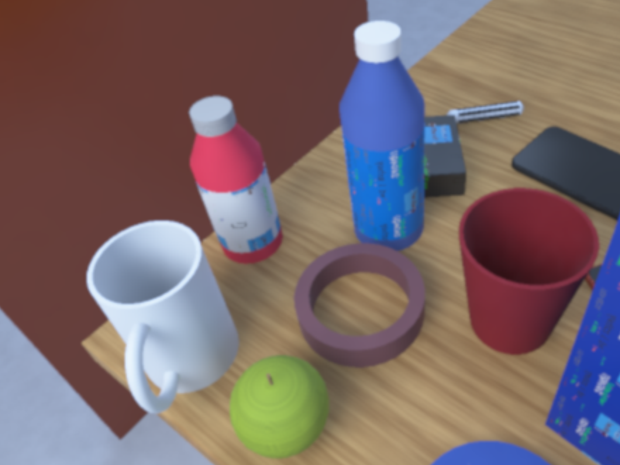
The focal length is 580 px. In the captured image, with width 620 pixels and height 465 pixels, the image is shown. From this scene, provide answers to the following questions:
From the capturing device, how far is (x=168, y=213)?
3.018 ft

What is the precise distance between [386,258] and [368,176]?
0.068m

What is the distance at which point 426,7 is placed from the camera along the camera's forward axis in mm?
1996

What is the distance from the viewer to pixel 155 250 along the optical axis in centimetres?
41.4

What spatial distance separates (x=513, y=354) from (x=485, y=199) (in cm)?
11.5

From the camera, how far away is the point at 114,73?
74.9cm

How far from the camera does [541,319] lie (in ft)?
1.181

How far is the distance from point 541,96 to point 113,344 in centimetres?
48.5

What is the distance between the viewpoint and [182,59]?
0.816 m

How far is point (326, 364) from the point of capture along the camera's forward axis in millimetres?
425

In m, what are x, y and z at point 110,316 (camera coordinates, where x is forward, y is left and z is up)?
(0.368, 0.121, -0.051)

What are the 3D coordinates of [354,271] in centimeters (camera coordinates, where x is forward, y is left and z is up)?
(47.5, -3.7, -3.2)

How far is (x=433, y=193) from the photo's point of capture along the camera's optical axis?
0.519 meters

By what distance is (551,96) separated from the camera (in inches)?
23.68

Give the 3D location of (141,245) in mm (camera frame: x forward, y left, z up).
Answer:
(407, 114, -9)

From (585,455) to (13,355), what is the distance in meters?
1.168
